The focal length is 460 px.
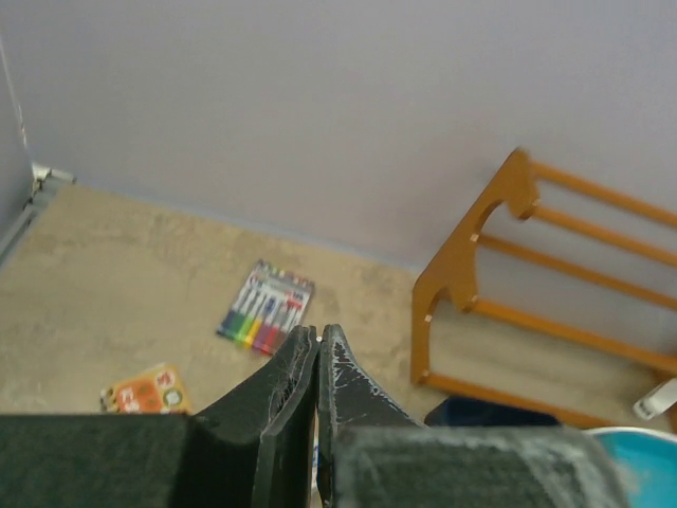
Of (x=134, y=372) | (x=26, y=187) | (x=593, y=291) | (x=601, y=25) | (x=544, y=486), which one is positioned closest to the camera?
(x=544, y=486)

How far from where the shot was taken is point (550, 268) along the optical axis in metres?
0.69

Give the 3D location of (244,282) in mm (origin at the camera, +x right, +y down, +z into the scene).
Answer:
(-138, 42, 674)

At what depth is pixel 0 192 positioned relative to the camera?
2.048 feet

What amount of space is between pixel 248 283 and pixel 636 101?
55.0cm

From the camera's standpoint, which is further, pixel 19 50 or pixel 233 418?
pixel 19 50

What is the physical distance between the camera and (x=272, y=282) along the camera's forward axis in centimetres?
67.4

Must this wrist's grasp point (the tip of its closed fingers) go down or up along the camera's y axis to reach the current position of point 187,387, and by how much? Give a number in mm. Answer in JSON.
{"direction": "down", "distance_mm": 137}

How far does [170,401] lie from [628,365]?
778 mm

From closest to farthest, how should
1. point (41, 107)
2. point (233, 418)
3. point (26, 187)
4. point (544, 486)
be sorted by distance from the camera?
1. point (544, 486)
2. point (233, 418)
3. point (41, 107)
4. point (26, 187)

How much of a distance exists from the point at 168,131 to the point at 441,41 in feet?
1.23

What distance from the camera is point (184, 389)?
21.51 inches

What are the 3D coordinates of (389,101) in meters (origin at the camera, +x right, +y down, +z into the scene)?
(0.064, -0.190, 0.565)

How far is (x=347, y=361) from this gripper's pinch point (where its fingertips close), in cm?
4.1

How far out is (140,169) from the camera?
0.68 m

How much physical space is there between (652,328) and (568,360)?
0.17 m

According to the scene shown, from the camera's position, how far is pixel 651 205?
0.59 metres

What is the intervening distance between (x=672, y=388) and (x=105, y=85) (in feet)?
3.16

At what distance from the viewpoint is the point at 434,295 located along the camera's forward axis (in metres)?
0.67

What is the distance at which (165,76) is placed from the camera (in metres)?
0.56

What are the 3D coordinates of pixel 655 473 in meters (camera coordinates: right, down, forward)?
(0.487, 0.337, 0.681)

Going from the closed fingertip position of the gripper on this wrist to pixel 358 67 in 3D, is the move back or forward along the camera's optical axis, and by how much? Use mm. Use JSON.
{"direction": "forward", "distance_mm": 388}

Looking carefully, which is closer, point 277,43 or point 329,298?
point 277,43

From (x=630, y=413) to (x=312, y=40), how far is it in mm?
759

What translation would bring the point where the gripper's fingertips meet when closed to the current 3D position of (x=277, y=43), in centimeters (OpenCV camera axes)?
(-6.4, -26.7, 37.5)

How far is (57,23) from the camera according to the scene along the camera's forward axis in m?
0.53
